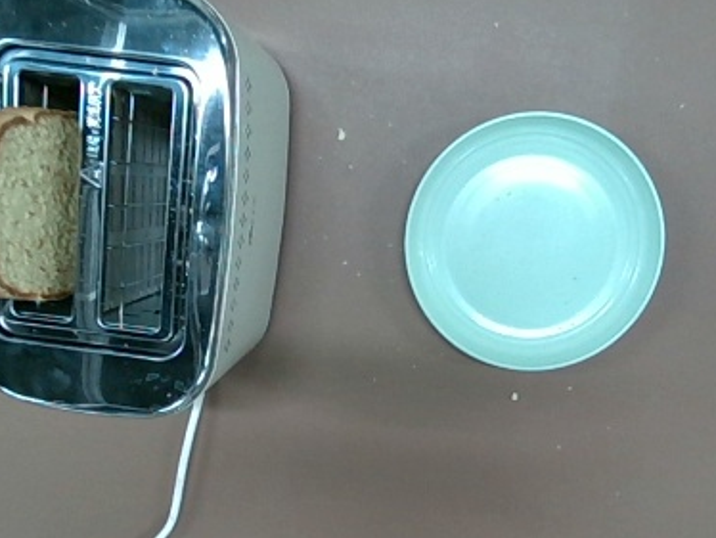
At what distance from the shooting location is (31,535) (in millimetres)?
658

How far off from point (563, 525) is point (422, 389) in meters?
0.172

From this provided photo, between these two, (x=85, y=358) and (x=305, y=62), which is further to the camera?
(x=305, y=62)

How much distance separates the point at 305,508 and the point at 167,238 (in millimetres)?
310

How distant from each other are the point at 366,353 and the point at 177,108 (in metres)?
0.270

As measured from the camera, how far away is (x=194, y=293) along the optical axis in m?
0.433

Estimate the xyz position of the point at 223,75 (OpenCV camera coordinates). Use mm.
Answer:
(-73, -104, 419)

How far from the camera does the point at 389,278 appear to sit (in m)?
0.604

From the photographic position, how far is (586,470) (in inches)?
23.84

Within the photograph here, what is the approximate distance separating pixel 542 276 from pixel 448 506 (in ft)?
0.697

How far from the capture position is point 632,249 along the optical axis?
1.867 feet

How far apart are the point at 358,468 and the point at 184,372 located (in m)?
0.239

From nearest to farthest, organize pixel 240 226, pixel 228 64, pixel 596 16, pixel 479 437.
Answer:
pixel 228 64 → pixel 240 226 → pixel 596 16 → pixel 479 437

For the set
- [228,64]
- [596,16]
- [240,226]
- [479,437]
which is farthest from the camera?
[479,437]

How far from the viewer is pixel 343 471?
0.625 metres

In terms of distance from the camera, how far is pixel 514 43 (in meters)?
0.576

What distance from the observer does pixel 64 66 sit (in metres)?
0.422

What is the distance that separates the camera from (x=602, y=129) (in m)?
0.572

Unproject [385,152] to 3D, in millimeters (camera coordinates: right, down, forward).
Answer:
(23, -90, 594)

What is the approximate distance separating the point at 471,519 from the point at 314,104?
14.51 inches

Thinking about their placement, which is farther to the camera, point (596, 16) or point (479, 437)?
point (479, 437)

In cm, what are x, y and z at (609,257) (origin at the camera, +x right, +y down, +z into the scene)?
(19.8, -0.9, 57.6)
